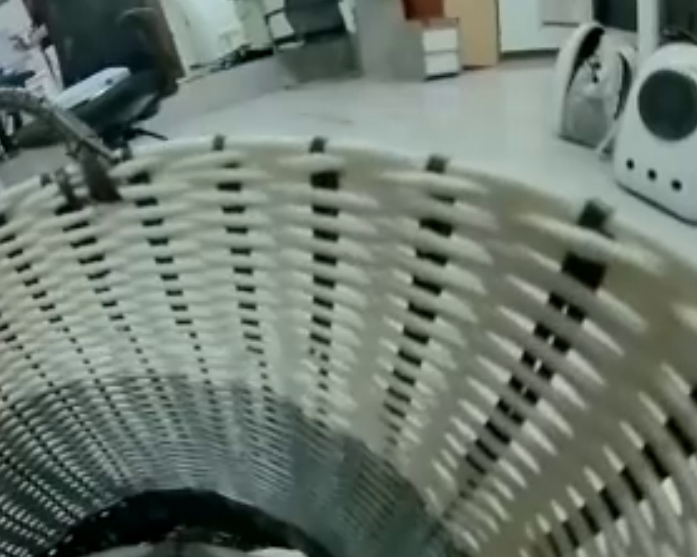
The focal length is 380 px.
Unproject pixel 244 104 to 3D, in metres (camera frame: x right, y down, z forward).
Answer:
(-0.779, -1.504, 3.112)

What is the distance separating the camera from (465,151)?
145.4 centimetres

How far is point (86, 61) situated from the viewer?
4.044 feet

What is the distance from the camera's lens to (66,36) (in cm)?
117.6

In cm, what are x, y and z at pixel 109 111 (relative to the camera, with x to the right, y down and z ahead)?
(-67.6, -55.7, 98.9)

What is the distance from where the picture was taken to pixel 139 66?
4.231 ft

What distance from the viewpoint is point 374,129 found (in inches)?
70.93

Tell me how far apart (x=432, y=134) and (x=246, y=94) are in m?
2.281

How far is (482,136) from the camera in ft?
5.233

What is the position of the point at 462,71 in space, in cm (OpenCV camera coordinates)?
(93.0, -154.8, 296.6)

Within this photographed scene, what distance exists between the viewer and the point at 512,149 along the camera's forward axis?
4.762ft

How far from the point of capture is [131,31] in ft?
4.027

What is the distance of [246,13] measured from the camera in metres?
3.836
